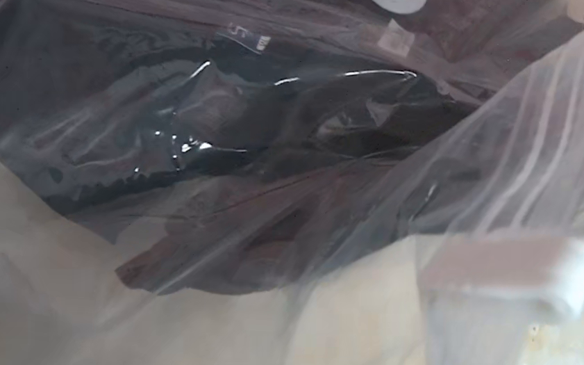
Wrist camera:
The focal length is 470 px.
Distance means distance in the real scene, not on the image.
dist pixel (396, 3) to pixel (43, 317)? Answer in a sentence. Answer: That's roughly 0.277 meters.
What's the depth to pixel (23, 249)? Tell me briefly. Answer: Roughly 0.317 meters.
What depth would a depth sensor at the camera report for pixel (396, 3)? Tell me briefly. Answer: 0.331 meters from the camera.
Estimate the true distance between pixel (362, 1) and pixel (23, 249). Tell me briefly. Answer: 0.245 meters
